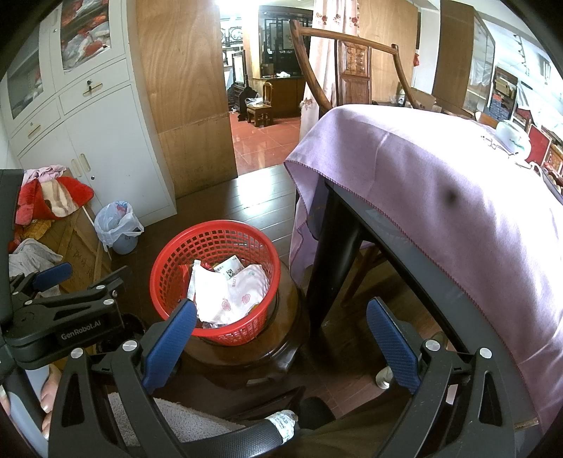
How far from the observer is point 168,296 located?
311mm

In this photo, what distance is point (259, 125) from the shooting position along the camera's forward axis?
2.85 m

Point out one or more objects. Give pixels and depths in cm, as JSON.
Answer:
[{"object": "purple tablecloth", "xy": [439, 197], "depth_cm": 14.8}]

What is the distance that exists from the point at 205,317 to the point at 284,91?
11.198 feet

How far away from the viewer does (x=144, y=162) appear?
0.92m

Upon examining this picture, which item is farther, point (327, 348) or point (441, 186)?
point (327, 348)

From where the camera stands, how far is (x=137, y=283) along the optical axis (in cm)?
90.1

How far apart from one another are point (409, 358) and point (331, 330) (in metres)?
0.82

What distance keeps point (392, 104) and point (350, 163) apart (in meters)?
2.36

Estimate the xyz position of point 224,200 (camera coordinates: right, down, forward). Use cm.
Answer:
(-37.9, -25.7, 137.0)

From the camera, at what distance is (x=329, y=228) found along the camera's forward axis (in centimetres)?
38.4

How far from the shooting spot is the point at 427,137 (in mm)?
181

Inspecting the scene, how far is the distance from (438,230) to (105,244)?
1243 millimetres

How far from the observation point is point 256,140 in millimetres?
2357

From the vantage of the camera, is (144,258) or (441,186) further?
(144,258)

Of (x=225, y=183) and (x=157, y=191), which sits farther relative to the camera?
(x=225, y=183)

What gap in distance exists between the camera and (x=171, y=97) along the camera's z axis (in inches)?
40.18

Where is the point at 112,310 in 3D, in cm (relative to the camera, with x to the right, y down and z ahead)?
(-9.5, 3.9, 8.9)
